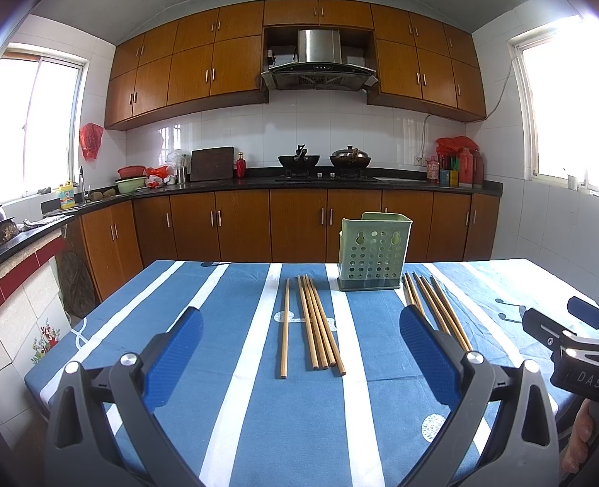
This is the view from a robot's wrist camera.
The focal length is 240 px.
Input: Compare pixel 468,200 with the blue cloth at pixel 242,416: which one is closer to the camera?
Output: The blue cloth at pixel 242,416
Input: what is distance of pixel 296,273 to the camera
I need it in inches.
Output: 21.3 in
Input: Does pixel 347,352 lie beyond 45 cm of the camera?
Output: No
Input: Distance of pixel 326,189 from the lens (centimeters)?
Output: 153.4 cm
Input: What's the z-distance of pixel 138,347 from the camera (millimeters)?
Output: 271 mm
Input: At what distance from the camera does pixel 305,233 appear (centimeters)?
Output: 163.1 cm
